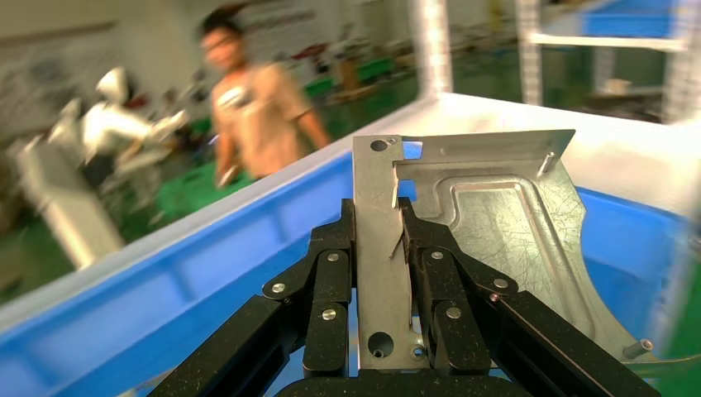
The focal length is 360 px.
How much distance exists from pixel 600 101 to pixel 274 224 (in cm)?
173.0

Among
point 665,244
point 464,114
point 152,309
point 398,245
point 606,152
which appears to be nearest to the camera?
point 398,245

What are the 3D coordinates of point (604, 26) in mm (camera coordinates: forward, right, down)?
(1143, 813, -566)

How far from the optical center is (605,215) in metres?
0.332

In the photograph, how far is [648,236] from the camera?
0.306m

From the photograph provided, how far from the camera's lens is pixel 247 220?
0.414 meters

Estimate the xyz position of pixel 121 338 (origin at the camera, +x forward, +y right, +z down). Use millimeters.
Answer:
(360, -232, 137)

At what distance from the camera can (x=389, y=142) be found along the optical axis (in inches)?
7.11

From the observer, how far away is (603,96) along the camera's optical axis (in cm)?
164.0

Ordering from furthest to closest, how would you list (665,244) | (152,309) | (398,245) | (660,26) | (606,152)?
1. (660,26)
2. (606,152)
3. (152,309)
4. (665,244)
5. (398,245)

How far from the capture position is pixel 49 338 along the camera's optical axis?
319 millimetres

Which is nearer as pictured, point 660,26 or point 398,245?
point 398,245

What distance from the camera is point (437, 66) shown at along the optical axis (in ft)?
2.433

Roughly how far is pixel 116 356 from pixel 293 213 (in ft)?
0.772

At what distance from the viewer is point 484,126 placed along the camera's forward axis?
67.5 centimetres

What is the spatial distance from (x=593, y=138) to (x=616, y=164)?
0.254 feet

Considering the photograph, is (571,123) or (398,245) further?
(571,123)

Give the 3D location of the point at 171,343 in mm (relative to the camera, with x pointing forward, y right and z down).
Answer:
(361, -182, 142)

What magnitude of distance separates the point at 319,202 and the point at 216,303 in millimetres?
174

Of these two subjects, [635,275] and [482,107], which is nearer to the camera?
[635,275]

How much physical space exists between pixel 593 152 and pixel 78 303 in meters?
0.668

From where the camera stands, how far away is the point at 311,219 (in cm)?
47.7

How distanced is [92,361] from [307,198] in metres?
0.279
